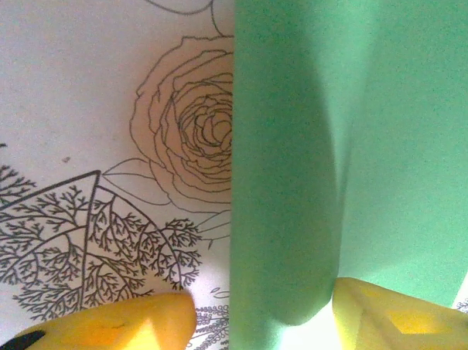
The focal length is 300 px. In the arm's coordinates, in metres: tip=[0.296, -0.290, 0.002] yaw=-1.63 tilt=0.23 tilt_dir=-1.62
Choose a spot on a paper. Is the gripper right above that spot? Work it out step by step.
Paper: pixel (348, 138)
Where the gripper would land: (255, 294)
Error right in the image ~ 0.023 m
Error up in the image ~ 0.048 m
Image right, in the arm's axes = (cos(yaw), sin(yaw)) = (cos(-1.63), sin(-1.63)) = (-0.059, -0.998)
Image up, in the arm's axes = (-sin(yaw), cos(yaw)) = (0.998, -0.059)
Move = error right * image right + error up * image up = 0.023 * (-0.059, -0.998) + 0.048 * (0.998, -0.059) = (0.047, -0.026) m
Target = tip + move = (0.296, -0.290) + (0.047, -0.026) = (0.343, -0.316) m
Distance to move = sqrt(0.047**2 + (-0.026)**2) = 0.054 m
Lined up (within 0.02 m)? 0.054 >= 0.02, so no
